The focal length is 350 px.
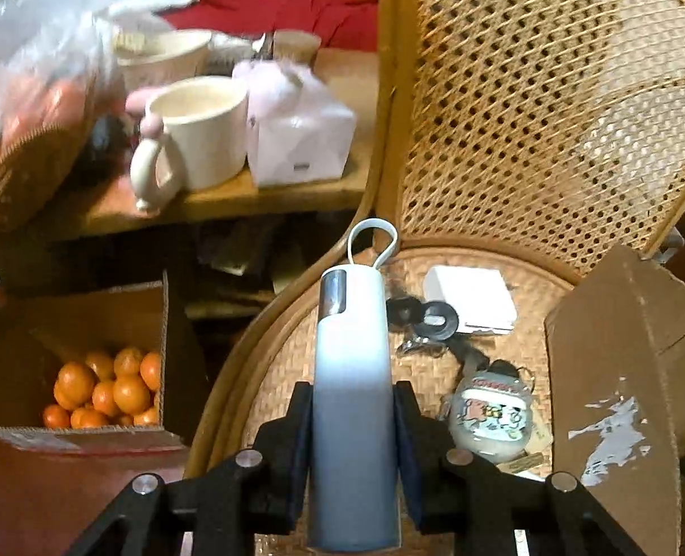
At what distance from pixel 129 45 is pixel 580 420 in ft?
2.140

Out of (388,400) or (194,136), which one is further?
(194,136)

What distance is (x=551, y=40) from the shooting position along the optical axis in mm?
184

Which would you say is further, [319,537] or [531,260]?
[531,260]

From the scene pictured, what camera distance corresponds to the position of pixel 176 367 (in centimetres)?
37.3

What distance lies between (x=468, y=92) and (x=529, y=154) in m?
0.082

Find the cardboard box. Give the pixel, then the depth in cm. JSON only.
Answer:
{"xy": [640, 386], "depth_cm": 14.4}

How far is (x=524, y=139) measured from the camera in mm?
248

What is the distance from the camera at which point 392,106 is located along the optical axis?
8.94 inches

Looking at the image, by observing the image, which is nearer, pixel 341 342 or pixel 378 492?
pixel 378 492

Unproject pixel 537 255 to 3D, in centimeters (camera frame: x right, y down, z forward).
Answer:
(20.9, -2.8, 33.4)

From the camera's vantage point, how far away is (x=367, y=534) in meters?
0.077

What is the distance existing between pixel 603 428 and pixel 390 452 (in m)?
0.174

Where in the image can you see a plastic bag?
[20,93]

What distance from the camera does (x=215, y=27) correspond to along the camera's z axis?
35.95 inches

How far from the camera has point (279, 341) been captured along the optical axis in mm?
239

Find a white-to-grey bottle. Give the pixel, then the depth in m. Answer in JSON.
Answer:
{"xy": [353, 329], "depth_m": 0.117}

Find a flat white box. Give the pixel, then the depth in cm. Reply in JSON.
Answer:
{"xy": [474, 296], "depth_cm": 25.3}

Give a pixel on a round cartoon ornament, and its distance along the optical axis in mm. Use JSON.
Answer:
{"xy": [491, 414], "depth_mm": 186}

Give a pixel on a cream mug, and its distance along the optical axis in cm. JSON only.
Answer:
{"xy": [200, 132], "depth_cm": 26.6}

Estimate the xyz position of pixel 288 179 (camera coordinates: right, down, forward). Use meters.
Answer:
(-0.052, -0.096, 0.326)

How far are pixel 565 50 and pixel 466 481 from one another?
0.973ft

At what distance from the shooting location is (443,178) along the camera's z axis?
0.877 ft
